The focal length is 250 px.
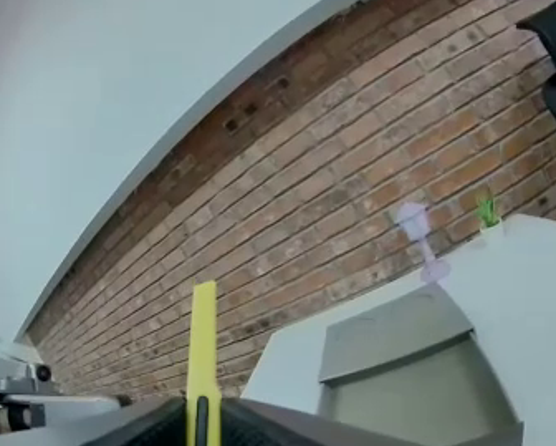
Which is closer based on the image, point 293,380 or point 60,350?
point 293,380

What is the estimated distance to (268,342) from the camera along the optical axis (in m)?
0.711

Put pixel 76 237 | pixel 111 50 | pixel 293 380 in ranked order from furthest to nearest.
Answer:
pixel 76 237, pixel 111 50, pixel 293 380

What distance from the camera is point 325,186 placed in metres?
0.707

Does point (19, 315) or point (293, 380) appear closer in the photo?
point (293, 380)

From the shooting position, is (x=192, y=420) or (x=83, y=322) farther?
(x=83, y=322)

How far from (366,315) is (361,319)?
0.013 meters

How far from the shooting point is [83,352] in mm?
1035

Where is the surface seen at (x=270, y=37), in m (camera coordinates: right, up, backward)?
(0.004, 0.448, -0.561)

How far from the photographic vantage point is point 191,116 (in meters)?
0.654

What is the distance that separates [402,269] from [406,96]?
1.472ft

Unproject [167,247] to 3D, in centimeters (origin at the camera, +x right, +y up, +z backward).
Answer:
(-39.1, -8.3, -83.3)

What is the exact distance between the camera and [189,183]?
2.586 feet

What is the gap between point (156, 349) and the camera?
0.897 meters

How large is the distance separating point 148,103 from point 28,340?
2104 millimetres

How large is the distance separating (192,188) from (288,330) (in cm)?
54.7

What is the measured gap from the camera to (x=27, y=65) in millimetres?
727

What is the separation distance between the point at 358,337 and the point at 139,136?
750 mm

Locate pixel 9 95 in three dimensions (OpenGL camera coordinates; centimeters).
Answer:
(-128.9, 75.0, -77.3)

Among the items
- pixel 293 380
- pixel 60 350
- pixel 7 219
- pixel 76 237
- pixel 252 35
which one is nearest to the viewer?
pixel 293 380

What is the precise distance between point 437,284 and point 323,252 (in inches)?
12.87

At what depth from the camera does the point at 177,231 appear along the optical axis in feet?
2.683

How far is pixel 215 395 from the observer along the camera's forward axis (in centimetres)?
9.3
